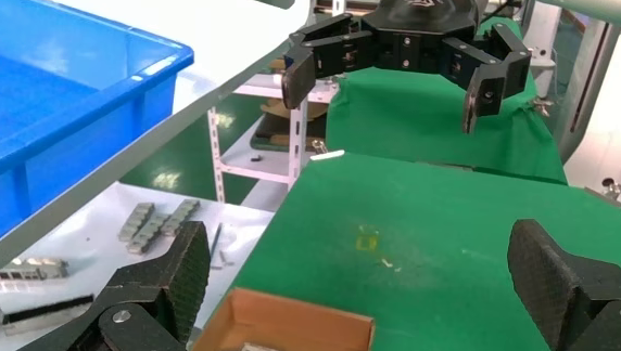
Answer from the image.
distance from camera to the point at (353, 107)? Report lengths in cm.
about 145.8 centimeters
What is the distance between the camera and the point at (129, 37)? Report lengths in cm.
about 45.7 centimeters
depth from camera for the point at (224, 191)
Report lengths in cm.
about 199.0 centimeters
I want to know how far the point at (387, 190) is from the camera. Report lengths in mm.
about 886 millimeters
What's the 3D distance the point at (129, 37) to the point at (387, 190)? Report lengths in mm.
about 555 millimeters
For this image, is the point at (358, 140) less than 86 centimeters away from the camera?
no
